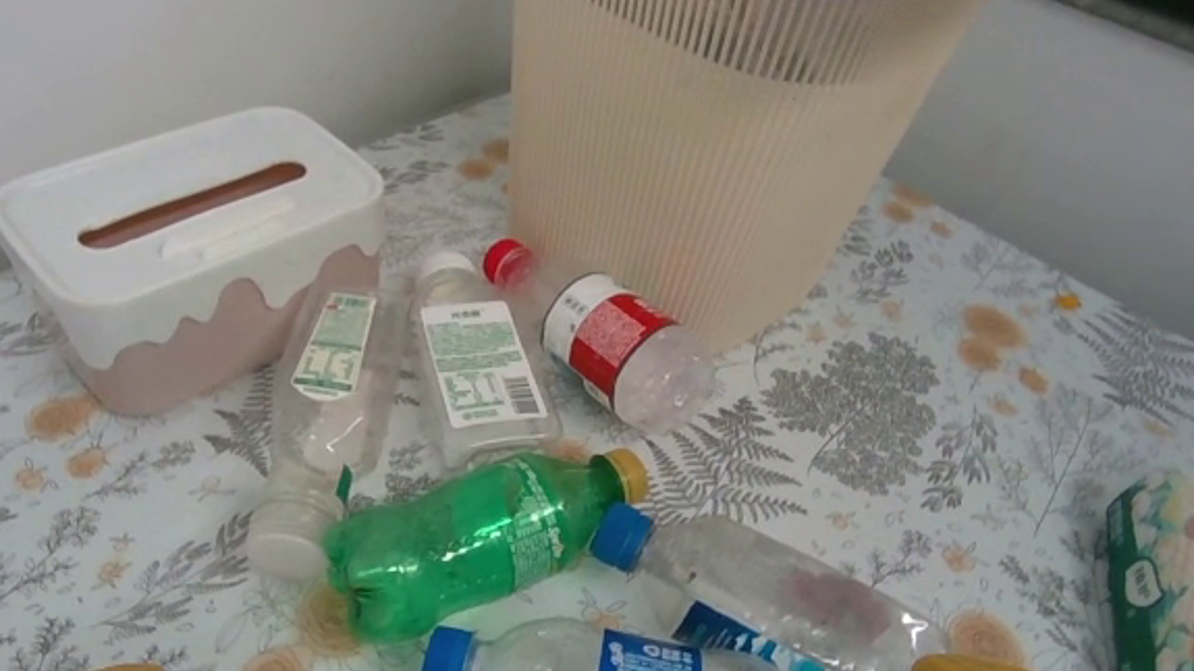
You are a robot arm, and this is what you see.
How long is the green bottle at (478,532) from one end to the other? about 161 millimetres
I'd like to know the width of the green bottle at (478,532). about 60 millimetres
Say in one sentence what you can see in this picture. Several empty plastic bottles lie on a floral-patterned surface beside a white and pink tissue box and a cream ribbed bin.
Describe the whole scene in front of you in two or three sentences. A surface covered in a pale cloth with grey leaves and orange flowers stands against light walls, with a cream ribbed bin at the back and a white and pink tissue box on the left. Empty plastic bottles lie on their sides in the middle and foreground, including a green one with a yellow cap, clear ones with white or blue caps, and one with a red cap and a red and white label. Part of a green and floral package shows at the right edge.
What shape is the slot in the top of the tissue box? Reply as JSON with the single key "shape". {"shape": "long narrow slot with rounded ends"}
